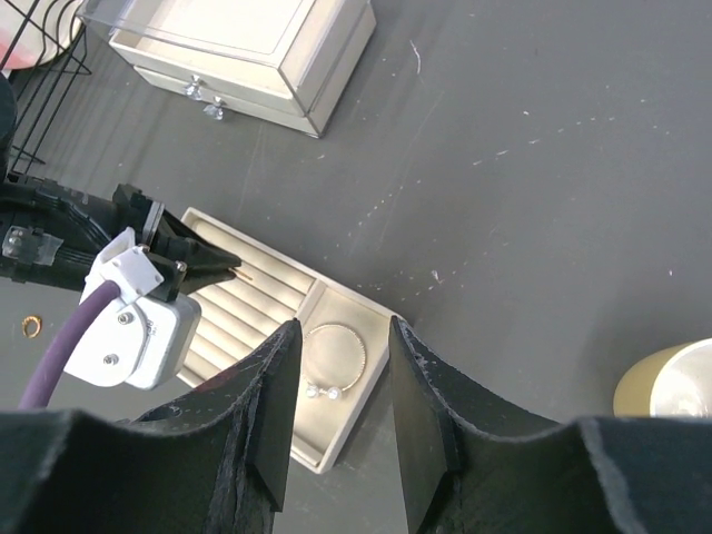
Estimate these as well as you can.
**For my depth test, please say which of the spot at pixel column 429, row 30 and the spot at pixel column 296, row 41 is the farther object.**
the spot at pixel column 429, row 30

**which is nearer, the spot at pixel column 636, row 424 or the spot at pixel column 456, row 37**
the spot at pixel column 636, row 424

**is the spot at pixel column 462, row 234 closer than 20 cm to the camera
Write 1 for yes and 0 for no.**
0

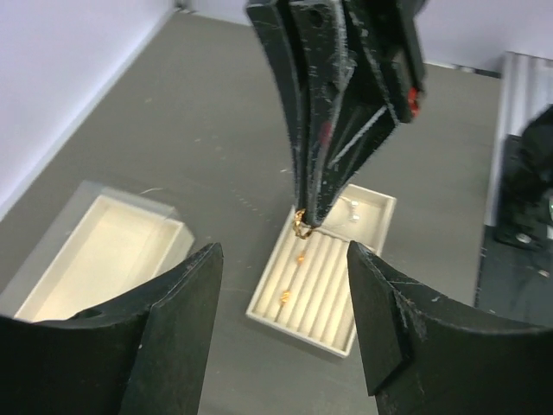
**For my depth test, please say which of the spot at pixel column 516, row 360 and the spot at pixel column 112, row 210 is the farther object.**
the spot at pixel column 112, row 210

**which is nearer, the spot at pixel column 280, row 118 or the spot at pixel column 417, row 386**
the spot at pixel column 417, row 386

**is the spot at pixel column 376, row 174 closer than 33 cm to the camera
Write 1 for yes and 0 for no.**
0

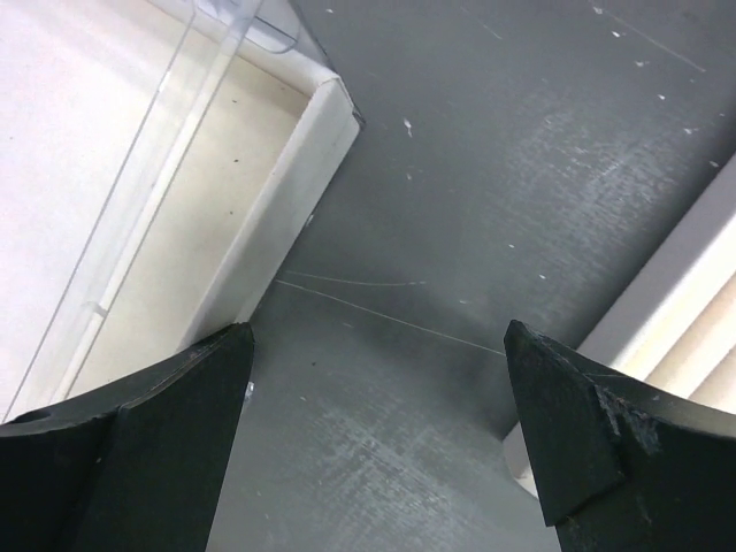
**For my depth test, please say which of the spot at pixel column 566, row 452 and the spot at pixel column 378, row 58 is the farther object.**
the spot at pixel column 378, row 58

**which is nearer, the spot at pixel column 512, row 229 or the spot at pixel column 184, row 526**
the spot at pixel column 184, row 526

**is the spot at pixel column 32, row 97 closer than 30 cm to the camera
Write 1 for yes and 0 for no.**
1

